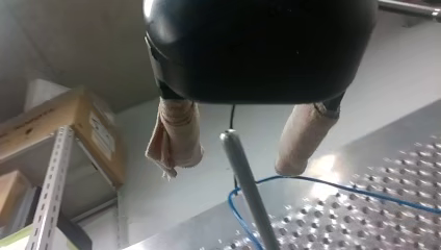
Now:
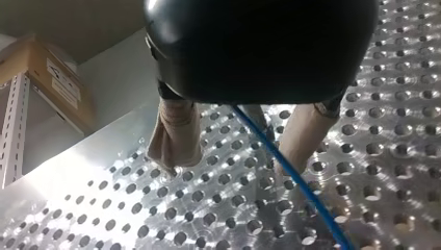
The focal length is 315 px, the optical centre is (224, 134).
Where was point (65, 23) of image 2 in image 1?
[110, 77]
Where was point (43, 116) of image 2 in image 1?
[79, 164]
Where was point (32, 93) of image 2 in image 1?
[74, 144]
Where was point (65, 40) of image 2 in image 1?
[107, 91]
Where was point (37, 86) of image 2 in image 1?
[79, 138]
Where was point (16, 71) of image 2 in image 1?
[63, 122]
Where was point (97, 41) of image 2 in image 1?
[136, 94]
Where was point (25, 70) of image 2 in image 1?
[71, 122]
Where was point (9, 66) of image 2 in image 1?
[58, 116]
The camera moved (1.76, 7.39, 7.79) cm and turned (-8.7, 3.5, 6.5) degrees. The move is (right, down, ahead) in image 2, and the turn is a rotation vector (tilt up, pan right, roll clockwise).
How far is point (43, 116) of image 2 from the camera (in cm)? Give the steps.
In image 1: (79, 164)
Lens distortion: small
Corrected for the turn = (79, 164) rotated by (8.7, -3.5, -6.5) degrees = (58, 134)
Parallax in y = 134 - 116 = 18 px
Pixels from centre = 134 - 134 = 0 px
Depth = (focal length * move down - pixels from centre * move ahead) / parallax = (315 * 7.39 - 0 * 7.79) / 18 = (2327.85 - 0) / 18 = 2327.85 / 18 = 129.3 cm
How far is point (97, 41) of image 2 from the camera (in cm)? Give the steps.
In image 1: (136, 94)
Lens distortion: small
Corrected for the turn = (136, 94) rotated by (8.7, -3.5, -6.5) degrees = (105, 55)
Parallax in y = 55 - 41 = 14 px
Pixels from centre = 55 - 134 = -79 px
Depth = (focal length * move down - pixels from centre * move ahead) / parallax = (315 * 7.39 - (-79) * 7.79) / 14 = (2327.85 - (-615.41)) / 14 = 2943.26 / 14 = 210.2 cm
